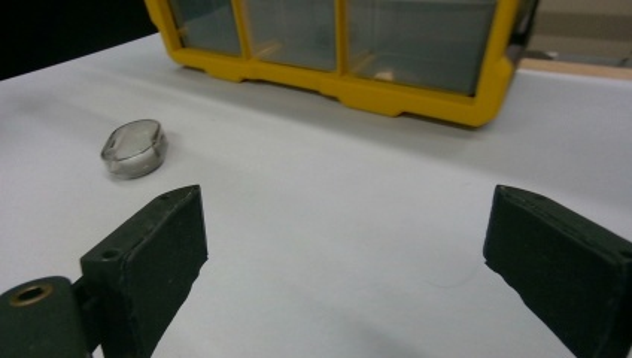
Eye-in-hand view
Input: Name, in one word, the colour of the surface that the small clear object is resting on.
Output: White
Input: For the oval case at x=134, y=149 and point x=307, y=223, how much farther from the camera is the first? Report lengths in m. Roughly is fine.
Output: 0.05 m
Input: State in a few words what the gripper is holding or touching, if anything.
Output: Nothing; its jaws are open and empty.
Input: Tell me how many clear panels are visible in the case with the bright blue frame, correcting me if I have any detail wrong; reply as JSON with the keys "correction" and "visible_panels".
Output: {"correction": "The frame is yellow, not blue.", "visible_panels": 3}
